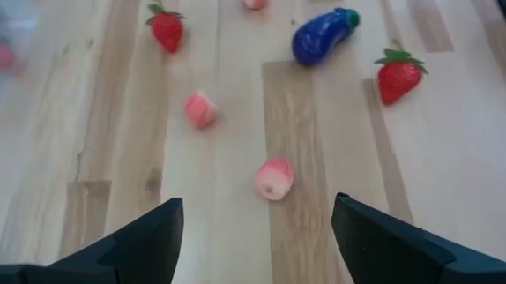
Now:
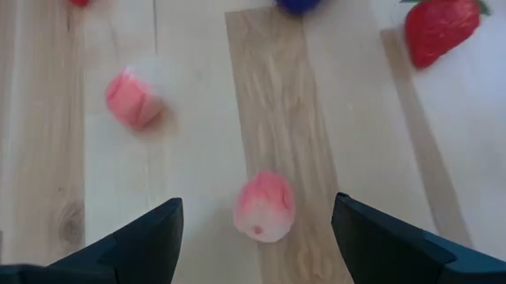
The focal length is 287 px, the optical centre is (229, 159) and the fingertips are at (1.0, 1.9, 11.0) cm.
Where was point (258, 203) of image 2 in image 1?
[270, 171]
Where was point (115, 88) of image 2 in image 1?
[190, 102]
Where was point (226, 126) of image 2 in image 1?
[256, 130]
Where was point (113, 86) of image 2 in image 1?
[188, 100]
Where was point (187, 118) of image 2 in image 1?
[231, 124]
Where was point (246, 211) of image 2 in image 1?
[263, 176]
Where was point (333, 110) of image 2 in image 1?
[326, 127]
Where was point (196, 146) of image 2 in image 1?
[235, 141]
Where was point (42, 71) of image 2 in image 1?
[144, 90]
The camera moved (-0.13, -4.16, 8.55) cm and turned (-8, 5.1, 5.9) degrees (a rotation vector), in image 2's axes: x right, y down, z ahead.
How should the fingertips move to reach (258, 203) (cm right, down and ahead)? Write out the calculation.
In image 1: (270, 171)
Lens distortion: small
Without the rotation = (270, 171) rotated by (8, -5.1, -5.9) degrees = (243, 128)
Shift in y = 128 − 203 = -75 px
Pixels from centre = 128 − 159 = -31 px
Depth = (focal length × move down − pixels from centre × move ahead) / shift = (287 × (-4.16) − (-31) × 8.55) / (-75) = (-1193.92 − (-265.05)) / (-75) = -928.87 / (-75) = 12.4 cm
Right of the camera = (x − centre x) × depth / focal length = (258 − 229) × 12.4 / 287 = 1.3 cm
Down from the camera = (y − centre y) × depth / focal length = (203 − 159) × 12.4 / 287 = 1.9 cm
From the fingertips = (right, down, depth) − fingertips = (1.3, 1.9, 12.4) − (1.0, 1.9, 11.0) = (0.3, 0.0, 1.4) cm
Is that point where the fingertips would close? maybe
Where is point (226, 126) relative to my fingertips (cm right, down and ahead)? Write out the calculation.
In image 1: (256, 130)
Lens distortion: small
Without the rotation = (256, 130) rotated by (8, -5.1, -5.9) degrees = (225, 88)
Shift in y = 88 − 126 = -38 px
Pixels from centre = 88 − 159 = -71 px
Depth = (focal length × move down − pixels from centre × move ahead) / shift = (287 × (-4.16) − (-71) × 8.55) / (-38) = (-1193.92 − (-607.05)) / (-38) = -586.87 / (-38) = 15.4 cm
Right of the camera = (x − centre x) × depth / focal length = (226 − 229) × 15.4 / 287 = -0.2 cm
Down from the camera = (y − centre y) × depth / focal length = (126 − 159) × 15.4 / 287 = -1.8 cm
From the fingertips = (right, down, depth) − fingertips = (-0.2, -1.8, 15.4) − (1.0, 1.9, 11.0) = (-1.2, -3.7, 4.4) cm
Is that point where the fingertips would close? no
